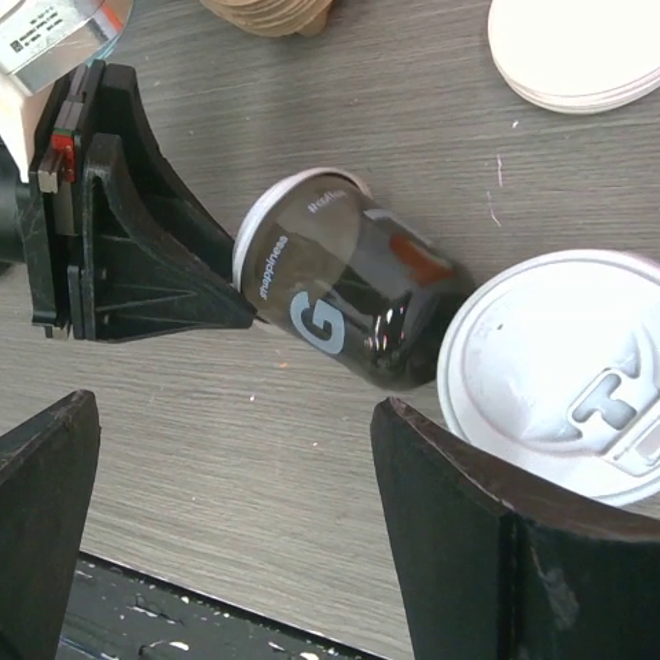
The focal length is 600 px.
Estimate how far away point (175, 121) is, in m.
0.420
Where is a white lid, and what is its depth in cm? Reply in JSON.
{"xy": [579, 48], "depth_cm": 27.1}
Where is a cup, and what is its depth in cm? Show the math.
Position in the image: (344, 278)
Endpoints: (312, 344), (390, 211)
Apparent size = sqrt((390 - 312)**2 + (344 - 211)**2) = 154 px
True size ~ 6.8 cm
Depth = focal length * true size / apparent size = 600 * 6.8 / 154 = 26.5 cm
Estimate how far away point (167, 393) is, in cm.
40.4
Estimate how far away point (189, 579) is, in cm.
38.3
